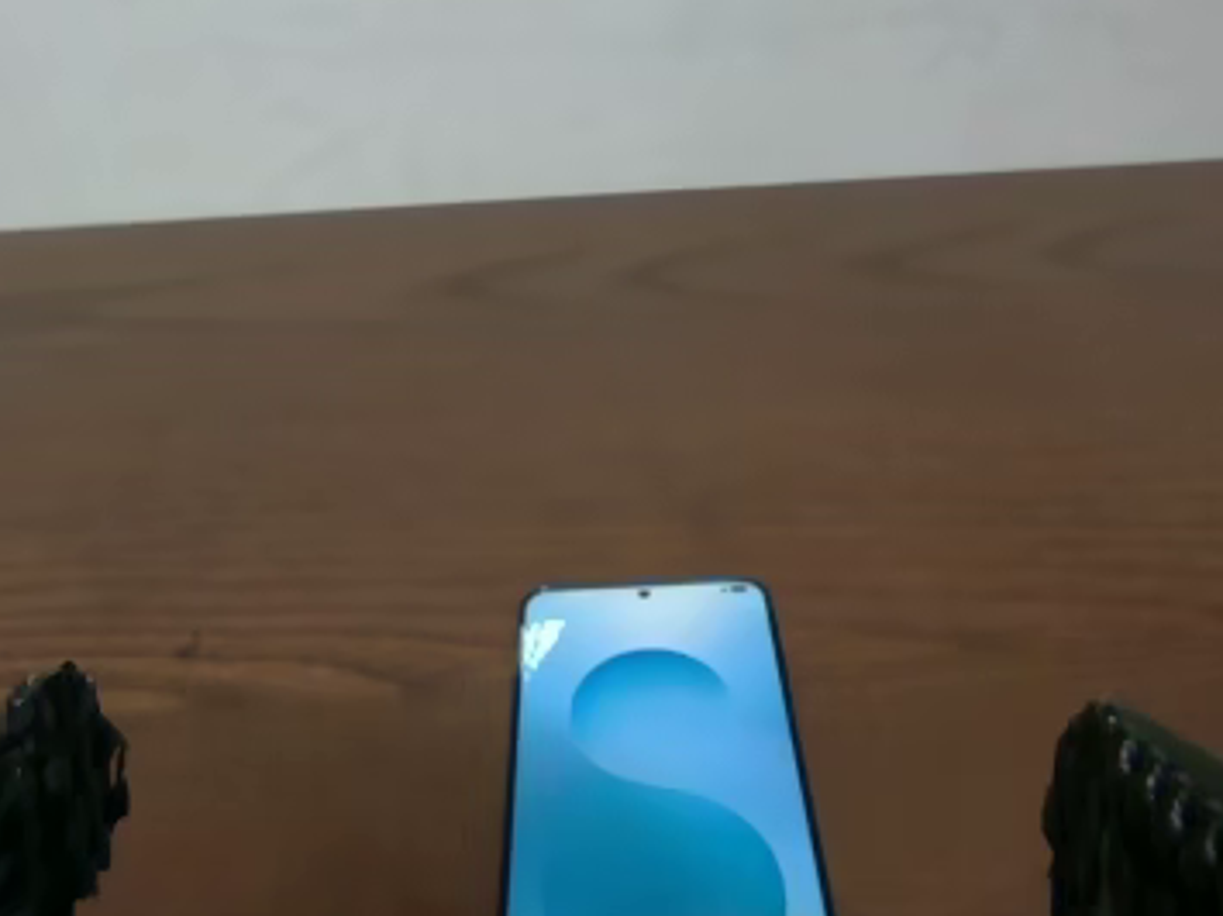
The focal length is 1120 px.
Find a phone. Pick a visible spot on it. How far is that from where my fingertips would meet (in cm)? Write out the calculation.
Where the fingertips would meet: at (568, 765), depth: about 9.5 cm
Phone: at (666, 897), depth: about 25.2 cm
Ahead = object depth - fingertip depth = 25.2 - 9.5 = 15.7 cm
Right of the fingertips: about 2.0 cm
Down from the fingertips: about 8.5 cm
Distance = sqrt(ahead^2 + right^2 + down^2) = sqrt(15.7^2 + 2.0^2 + 8.5^2) = 18.0 cm
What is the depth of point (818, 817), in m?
0.28
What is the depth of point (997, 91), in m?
0.60
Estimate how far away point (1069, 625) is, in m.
0.33
